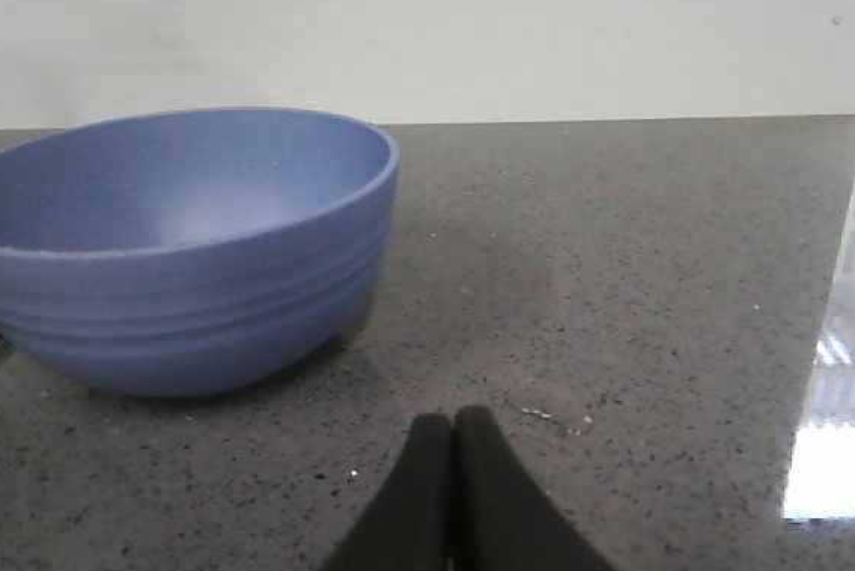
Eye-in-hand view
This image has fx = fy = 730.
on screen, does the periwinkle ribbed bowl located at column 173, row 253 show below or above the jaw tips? Above
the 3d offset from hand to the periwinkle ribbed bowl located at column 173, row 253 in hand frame Left: 7.1 cm, up: 0.8 cm, forward: 7.9 cm
